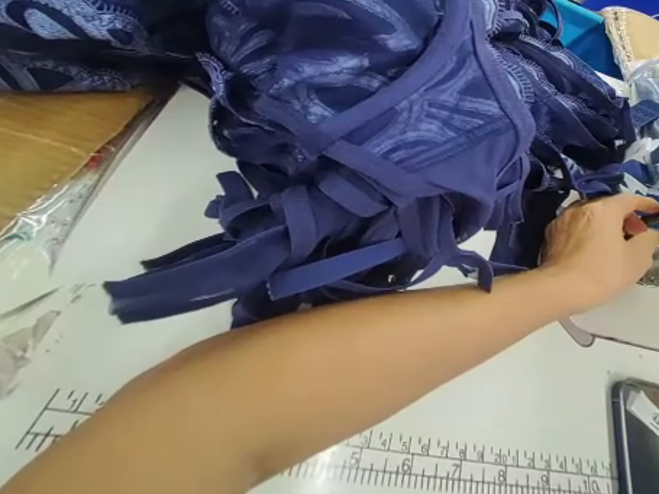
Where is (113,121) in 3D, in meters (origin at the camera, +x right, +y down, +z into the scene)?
(-0.119, -0.092, 0.266)

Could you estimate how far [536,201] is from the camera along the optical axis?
35.5cm

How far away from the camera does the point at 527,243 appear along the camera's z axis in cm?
34.3

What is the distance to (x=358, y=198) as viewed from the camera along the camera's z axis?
0.175 meters

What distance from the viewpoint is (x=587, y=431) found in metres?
0.287

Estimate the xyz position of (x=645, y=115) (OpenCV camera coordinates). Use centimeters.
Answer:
(32.8, -17.0, 40.7)

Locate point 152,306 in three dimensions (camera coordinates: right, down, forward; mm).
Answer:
(-61, 25, 195)

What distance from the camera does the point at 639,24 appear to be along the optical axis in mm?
574

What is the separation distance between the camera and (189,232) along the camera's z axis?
0.259m

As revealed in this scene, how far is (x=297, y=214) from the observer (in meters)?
0.185

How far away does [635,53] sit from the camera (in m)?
0.530

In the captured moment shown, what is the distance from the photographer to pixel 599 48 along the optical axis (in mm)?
638
